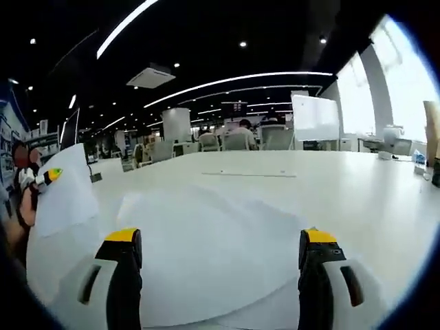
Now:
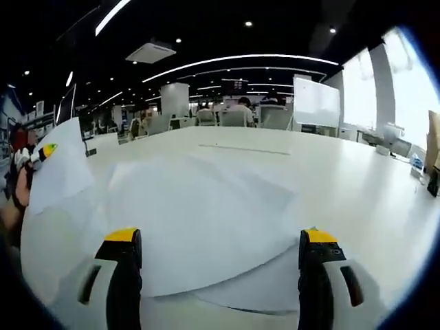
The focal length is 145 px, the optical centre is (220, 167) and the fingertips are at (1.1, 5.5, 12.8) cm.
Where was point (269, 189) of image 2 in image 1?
[275, 216]
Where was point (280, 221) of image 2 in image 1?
[284, 249]
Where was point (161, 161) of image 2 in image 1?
[168, 192]
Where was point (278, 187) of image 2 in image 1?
[284, 213]
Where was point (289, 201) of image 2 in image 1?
[293, 226]
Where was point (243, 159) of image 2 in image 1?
[249, 186]
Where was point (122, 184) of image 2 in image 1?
[129, 215]
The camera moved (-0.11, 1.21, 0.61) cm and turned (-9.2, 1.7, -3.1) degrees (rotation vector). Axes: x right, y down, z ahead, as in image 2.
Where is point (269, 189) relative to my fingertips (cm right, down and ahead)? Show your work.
In image 1: (275, 216)
Lens distortion: small
Without the rotation = (275, 216) rotated by (9.2, -1.7, 3.1) degrees = (266, 193)
Parallax in y = 193 − 189 = 4 px, too small to triangulate
Depth ≈ 19.5 cm
Right of the camera ≈ 6.9 cm
Down from the camera ≈ 3.2 cm
From the fingertips = (right, down, depth) − fingertips = (6.9, 3.2, 19.5) − (1.1, 5.5, 12.8) = (5.8, -2.3, 6.7) cm
Between the fingers? no
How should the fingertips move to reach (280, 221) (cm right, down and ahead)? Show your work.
In image 1: (284, 249)
Lens distortion: too large to triangulate
Depth ≈ 13.3 cm
Right of the camera ≈ 6.2 cm
Down from the camera ≈ 5.6 cm
From the fingertips = (right, down, depth) − fingertips = (6.2, 5.6, 13.3) − (1.1, 5.5, 12.8) = (5.1, 0.1, 0.5) cm
Between the fingers? no
